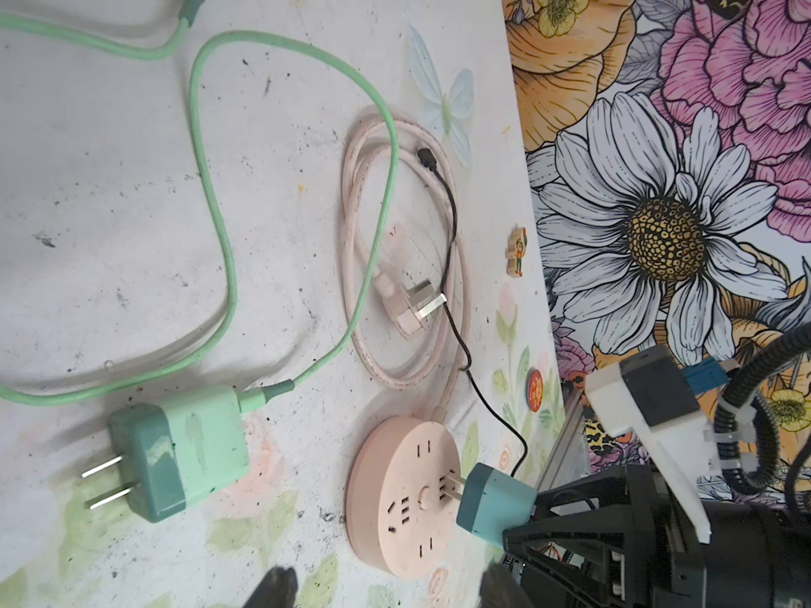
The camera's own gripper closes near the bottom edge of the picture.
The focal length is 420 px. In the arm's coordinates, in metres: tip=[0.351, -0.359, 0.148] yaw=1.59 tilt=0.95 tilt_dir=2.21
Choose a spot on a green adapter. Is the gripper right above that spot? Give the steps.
Green adapter: at (179, 442)
Where the gripper would land: (178, 500)
Error right in the image: about -0.001 m
Error up in the image: about 0.021 m
Image right, in the arm's axes = (cos(yaw), sin(yaw)) = (cos(1.59), sin(1.59)) = (-0.019, 1.000)
Image up, in the arm's axes = (-sin(yaw), cos(yaw)) = (-1.000, -0.019)
Move = error right * image right + error up * image up = -0.001 * (-0.019, 1.000) + 0.021 * (-1.000, -0.019) = (-0.021, -0.001) m
Goal = tip + move = (0.351, -0.359) + (-0.021, -0.001) = (0.330, -0.360) m
Length of the move = sqrt((-0.021)^2 + (-0.001)^2) = 0.021 m
Lined up (within 0.02 m)? 0.021 >= 0.02, so no
